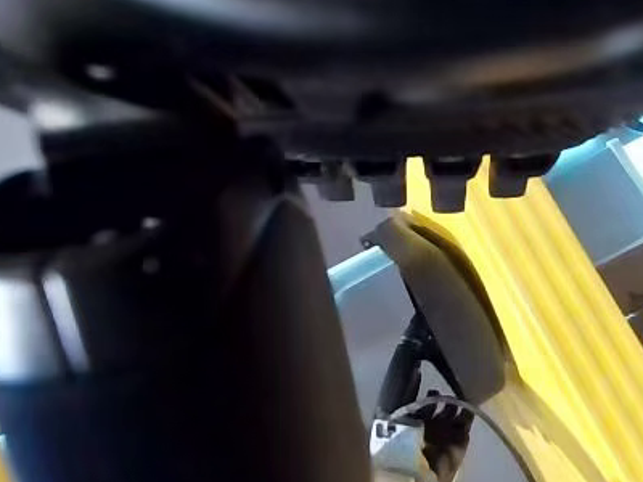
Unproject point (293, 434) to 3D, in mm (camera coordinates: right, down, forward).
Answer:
(-4, 30, 76)

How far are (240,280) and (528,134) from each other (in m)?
0.04

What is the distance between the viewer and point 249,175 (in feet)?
0.23

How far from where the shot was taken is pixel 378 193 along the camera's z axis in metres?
0.13

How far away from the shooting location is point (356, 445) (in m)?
0.09

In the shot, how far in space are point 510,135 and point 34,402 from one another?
7.3 centimetres

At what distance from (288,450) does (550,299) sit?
0.20 metres

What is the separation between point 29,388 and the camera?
67 millimetres

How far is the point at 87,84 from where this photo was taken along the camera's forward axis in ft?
0.22

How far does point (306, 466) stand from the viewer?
0.08 metres

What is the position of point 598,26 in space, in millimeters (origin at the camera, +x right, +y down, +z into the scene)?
(32, -25, 53)

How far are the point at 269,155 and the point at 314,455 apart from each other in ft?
0.15

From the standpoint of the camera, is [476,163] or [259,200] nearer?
[259,200]

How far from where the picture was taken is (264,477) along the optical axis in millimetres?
73

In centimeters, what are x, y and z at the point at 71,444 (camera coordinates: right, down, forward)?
(-3.3, 2.7, 6.9)

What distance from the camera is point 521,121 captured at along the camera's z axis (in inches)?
2.41

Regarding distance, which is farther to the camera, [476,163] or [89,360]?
[476,163]

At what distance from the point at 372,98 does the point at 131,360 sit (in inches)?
1.82

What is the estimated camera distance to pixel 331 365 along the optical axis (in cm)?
8.2

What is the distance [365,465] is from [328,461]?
12mm

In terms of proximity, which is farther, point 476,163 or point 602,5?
point 476,163
